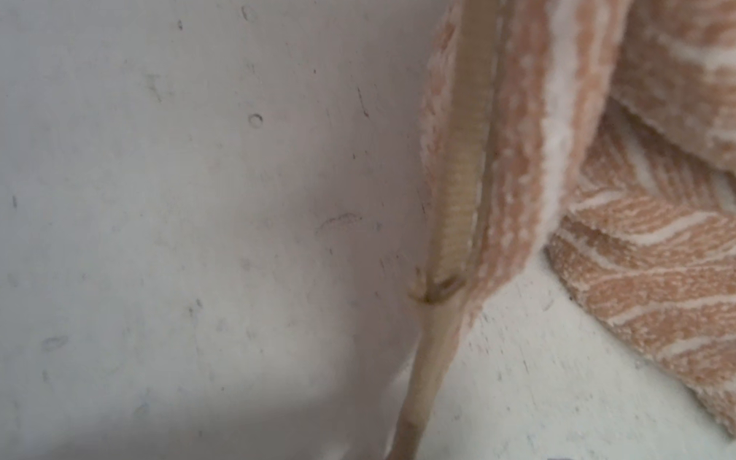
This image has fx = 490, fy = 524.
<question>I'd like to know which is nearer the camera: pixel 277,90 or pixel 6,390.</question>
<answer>Pixel 6,390</answer>
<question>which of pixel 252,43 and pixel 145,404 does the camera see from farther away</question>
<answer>Pixel 252,43</answer>
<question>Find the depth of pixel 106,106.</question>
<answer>4.5 inches</answer>
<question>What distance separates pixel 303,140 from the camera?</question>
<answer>5.1 inches</answer>
